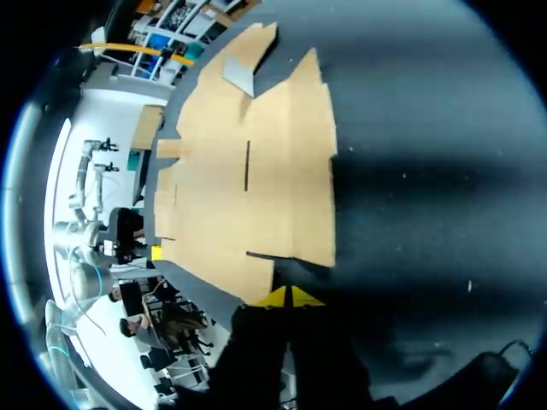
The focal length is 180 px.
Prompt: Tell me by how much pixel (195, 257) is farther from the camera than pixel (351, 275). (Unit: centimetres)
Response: 11.1 centimeters

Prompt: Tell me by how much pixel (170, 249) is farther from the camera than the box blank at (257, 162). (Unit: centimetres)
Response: 13.7 centimeters

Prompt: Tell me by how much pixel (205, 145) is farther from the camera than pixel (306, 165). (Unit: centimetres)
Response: 8.9 centimeters

